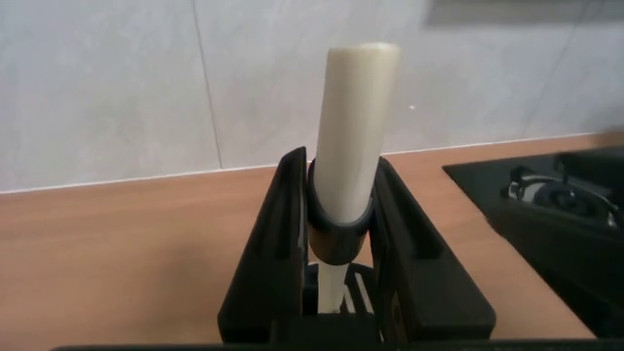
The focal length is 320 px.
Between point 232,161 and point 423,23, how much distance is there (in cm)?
51.8

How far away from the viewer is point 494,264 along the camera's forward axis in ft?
1.817

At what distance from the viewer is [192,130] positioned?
69.3 centimetres

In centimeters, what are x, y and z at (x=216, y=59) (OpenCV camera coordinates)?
(-18.4, -22.5, 60.5)

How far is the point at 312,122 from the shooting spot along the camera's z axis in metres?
0.736

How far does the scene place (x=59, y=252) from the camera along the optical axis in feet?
1.655

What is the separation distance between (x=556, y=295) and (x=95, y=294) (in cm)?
72.3

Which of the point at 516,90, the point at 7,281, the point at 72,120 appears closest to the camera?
the point at 7,281

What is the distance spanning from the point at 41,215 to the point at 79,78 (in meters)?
0.259

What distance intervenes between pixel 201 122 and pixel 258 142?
0.135 m

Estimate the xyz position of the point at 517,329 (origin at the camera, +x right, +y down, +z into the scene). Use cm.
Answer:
(30.4, 22.6, 46.5)

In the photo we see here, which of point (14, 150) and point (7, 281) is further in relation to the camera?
point (14, 150)

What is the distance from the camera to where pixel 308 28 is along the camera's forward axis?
0.603 metres

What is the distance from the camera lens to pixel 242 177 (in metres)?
0.681

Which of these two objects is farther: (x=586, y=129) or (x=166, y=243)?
(x=586, y=129)

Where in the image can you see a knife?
(352,127)

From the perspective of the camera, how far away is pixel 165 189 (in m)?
0.641

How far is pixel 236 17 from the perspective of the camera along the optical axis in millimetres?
563
